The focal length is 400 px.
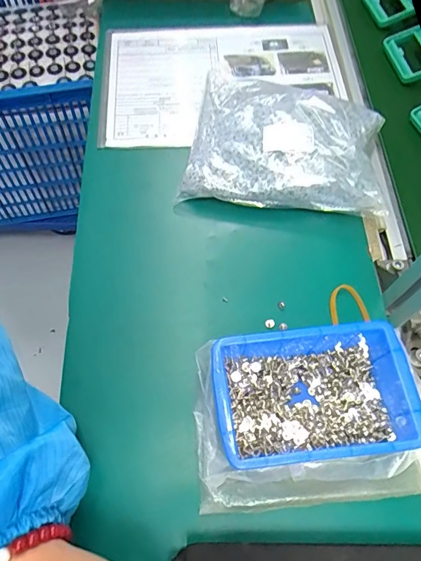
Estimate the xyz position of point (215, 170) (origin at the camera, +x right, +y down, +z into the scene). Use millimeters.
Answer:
(4, -114, 433)

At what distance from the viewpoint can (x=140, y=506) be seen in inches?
13.72

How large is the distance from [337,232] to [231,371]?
0.20m

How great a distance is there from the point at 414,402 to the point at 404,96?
0.42 meters

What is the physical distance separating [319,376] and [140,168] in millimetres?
296

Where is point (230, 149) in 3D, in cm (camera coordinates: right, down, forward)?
(2.0, -13.8, 44.1)

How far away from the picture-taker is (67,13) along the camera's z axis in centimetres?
93.8

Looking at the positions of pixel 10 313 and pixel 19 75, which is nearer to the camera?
pixel 19 75

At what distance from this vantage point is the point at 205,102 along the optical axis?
19.32 inches

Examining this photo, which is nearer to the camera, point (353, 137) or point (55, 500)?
point (55, 500)

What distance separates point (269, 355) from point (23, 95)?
2.451 ft

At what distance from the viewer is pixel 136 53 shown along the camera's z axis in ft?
1.81

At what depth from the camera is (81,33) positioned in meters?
0.97

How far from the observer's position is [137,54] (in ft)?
1.81

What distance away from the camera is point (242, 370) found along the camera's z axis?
33.6 centimetres

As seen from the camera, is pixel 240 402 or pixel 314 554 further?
pixel 240 402

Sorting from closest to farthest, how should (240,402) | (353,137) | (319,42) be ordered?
(240,402) < (353,137) < (319,42)

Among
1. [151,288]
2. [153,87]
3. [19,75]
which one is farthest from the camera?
[19,75]

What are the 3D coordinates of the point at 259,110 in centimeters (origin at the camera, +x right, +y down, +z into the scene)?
(5.2, -18.2, 45.3)

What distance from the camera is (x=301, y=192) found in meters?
0.42

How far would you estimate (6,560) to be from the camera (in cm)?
19.6

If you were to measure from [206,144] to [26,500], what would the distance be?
37.0 centimetres

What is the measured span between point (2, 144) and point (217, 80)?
0.60 m
